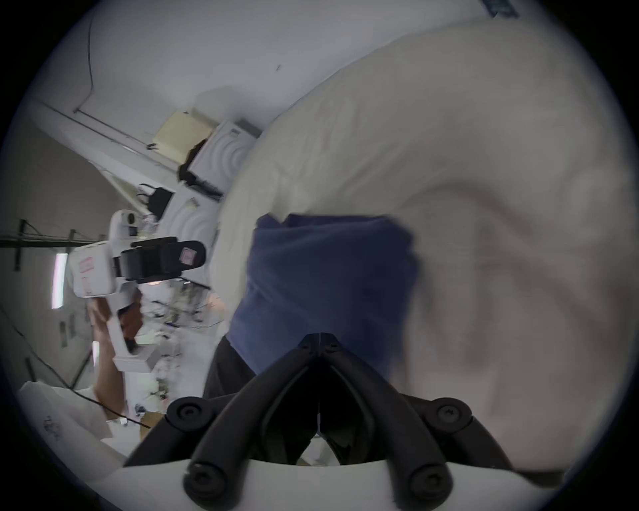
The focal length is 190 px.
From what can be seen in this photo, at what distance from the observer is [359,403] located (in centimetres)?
5.4

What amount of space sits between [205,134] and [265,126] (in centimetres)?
51.6

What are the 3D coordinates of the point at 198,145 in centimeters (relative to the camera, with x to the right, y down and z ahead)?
(-99.1, -90.5, 117.2)

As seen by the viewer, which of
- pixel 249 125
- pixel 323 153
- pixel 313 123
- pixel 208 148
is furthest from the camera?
pixel 249 125

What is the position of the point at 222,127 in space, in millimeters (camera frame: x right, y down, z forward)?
(-702, -927, 1049)

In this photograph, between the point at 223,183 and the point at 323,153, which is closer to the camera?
the point at 323,153

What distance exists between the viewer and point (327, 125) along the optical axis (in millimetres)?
337

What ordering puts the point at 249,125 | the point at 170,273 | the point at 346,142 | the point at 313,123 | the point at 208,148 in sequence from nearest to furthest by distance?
the point at 170,273 < the point at 346,142 < the point at 313,123 < the point at 208,148 < the point at 249,125

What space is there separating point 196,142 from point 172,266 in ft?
5.206

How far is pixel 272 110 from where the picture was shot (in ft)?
3.958

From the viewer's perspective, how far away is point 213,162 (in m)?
1.061

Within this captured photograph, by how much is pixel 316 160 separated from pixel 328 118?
14.3 centimetres

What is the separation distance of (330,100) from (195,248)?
19.48 inches

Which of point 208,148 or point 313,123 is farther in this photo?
point 208,148

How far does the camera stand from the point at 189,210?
1.067m

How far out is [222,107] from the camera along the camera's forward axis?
1198 mm

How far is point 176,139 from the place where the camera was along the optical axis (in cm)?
104.9

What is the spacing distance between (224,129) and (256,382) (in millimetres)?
1539

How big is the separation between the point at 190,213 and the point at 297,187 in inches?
44.44

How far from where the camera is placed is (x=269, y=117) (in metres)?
1.281

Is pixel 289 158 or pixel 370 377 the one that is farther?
pixel 289 158

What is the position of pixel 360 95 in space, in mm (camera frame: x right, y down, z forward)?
(81, -315, 277)

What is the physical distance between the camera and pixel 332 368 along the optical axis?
7.6 centimetres
